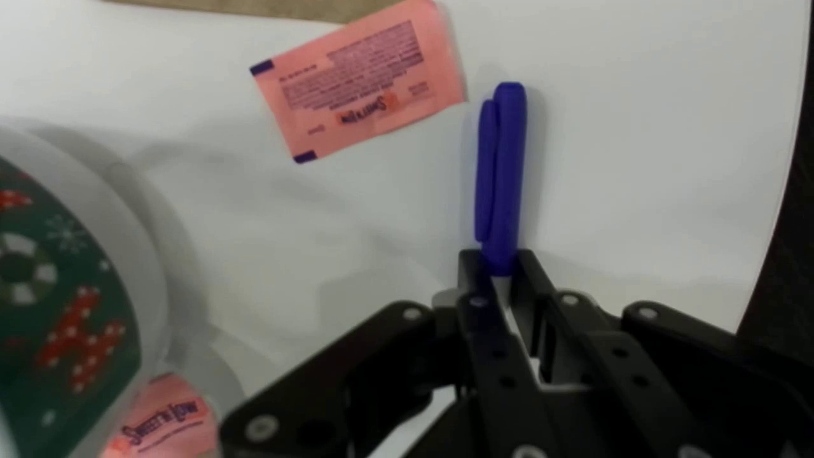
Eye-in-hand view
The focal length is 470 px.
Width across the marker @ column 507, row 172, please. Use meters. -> 0.015
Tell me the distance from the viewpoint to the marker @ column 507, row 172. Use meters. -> 0.146
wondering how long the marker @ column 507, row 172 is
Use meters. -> 0.064
